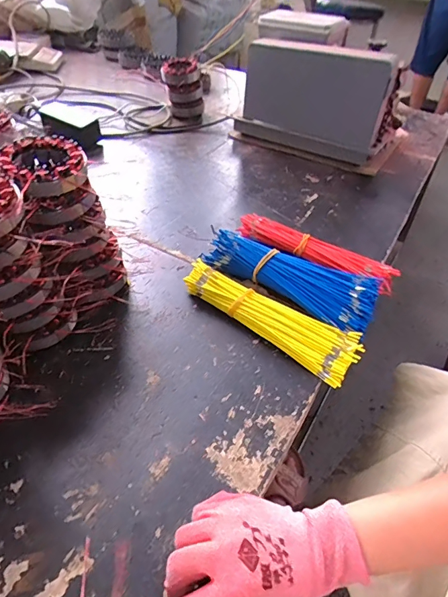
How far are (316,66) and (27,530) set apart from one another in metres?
0.874

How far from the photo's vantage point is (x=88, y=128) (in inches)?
35.07

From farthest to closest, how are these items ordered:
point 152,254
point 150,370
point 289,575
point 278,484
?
1. point 278,484
2. point 152,254
3. point 150,370
4. point 289,575

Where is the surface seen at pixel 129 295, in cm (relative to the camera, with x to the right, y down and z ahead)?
(-12.9, -0.4, 55.7)

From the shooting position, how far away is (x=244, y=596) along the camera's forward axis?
25.7 centimetres

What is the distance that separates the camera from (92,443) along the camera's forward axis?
1.334 feet

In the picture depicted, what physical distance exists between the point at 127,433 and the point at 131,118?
33.02 inches

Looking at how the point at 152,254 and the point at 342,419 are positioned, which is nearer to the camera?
the point at 152,254

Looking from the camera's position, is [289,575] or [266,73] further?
[266,73]

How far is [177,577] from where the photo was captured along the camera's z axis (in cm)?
27.0

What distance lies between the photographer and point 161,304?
21.50 inches

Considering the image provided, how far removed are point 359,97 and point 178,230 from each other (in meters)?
0.460

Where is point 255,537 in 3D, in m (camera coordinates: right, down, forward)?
(0.022, 0.163, 0.278)

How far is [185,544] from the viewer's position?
28.4 cm

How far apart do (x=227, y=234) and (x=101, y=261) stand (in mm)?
183

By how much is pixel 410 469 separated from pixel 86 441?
1.111 ft

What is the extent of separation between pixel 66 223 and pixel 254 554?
1.219ft

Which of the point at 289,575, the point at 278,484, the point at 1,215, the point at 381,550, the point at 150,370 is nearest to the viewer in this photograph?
the point at 289,575

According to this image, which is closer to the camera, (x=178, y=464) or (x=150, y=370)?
(x=178, y=464)

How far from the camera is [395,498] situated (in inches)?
12.27

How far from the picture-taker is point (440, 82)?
222.7 cm

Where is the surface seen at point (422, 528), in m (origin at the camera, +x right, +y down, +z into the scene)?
(0.146, 0.169, 0.299)

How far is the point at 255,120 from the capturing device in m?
0.927
